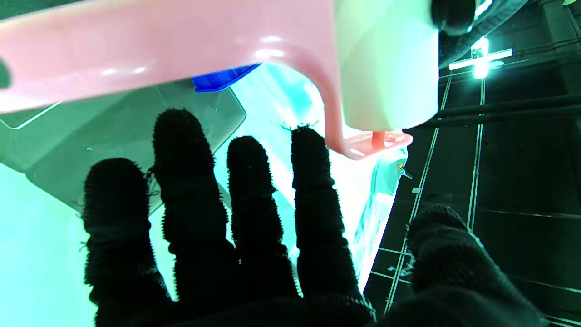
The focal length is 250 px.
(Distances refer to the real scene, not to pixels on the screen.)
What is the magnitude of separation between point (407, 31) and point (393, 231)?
290.9 cm

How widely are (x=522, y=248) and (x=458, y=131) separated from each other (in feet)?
4.33

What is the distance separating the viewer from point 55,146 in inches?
13.99

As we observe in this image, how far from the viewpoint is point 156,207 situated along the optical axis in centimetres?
45.0

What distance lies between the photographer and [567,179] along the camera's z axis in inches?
97.89

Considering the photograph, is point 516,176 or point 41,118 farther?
point 516,176

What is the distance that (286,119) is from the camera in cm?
66.9

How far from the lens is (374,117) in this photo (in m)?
0.11

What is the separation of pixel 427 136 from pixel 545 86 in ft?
4.54

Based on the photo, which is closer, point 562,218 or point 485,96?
point 562,218

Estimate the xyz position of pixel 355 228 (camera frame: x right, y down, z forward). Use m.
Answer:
(0.275, 0.230, 0.939)

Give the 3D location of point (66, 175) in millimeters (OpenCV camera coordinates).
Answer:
(-318, 11, 362)

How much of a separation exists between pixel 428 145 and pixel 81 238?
3205 mm

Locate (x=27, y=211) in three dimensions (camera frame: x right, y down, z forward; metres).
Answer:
(-0.351, 0.060, 0.334)

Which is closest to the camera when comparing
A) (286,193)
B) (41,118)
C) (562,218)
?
(41,118)

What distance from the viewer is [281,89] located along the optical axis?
656 millimetres

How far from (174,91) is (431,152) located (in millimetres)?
3035

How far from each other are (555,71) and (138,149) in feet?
13.64

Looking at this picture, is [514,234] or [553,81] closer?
[514,234]

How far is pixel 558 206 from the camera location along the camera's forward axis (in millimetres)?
2419

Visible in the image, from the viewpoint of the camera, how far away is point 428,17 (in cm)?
9.3

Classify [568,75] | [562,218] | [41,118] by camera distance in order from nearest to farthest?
[41,118] → [562,218] → [568,75]

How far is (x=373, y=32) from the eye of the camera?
9.1cm
